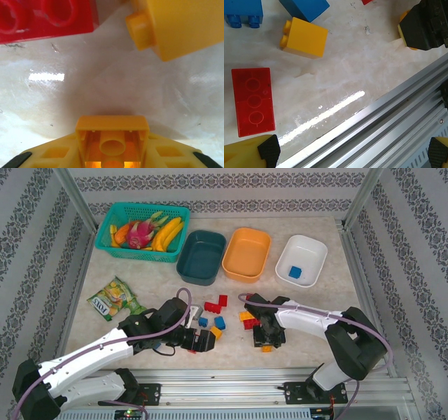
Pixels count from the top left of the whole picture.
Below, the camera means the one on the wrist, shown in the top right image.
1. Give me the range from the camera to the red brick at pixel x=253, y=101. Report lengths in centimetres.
The red brick at pixel x=253, y=101 sits about 16.1 cm away.
